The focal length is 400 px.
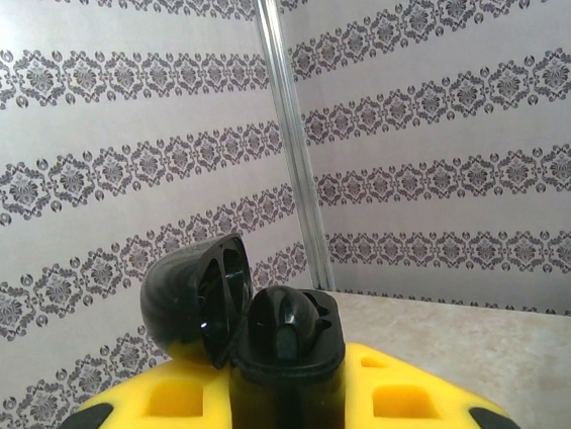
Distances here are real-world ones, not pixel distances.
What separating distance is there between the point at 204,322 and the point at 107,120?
0.58m

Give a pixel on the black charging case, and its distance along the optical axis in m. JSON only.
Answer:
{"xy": [274, 347], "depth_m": 0.066}

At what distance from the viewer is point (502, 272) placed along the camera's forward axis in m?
0.67

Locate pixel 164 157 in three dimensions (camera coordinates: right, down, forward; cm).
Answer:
(-19.6, -9.2, 64.4)

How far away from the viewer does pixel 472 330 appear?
0.58 meters

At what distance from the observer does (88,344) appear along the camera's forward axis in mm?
540

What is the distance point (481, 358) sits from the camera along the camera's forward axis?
515mm

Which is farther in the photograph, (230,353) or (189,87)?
(189,87)

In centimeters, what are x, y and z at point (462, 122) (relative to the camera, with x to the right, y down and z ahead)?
(29.1, -15.0, 65.1)

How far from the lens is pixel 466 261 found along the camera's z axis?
0.71 m

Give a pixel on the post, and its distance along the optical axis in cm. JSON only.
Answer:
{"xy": [290, 124], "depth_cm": 84.6}

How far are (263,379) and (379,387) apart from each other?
21 millimetres

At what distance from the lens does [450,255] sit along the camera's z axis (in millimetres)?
726

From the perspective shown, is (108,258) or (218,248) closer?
(218,248)

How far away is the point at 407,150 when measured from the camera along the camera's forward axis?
0.72 meters

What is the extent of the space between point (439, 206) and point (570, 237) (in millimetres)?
202

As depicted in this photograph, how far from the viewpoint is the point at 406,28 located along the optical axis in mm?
662

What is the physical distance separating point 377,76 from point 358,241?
1.089ft
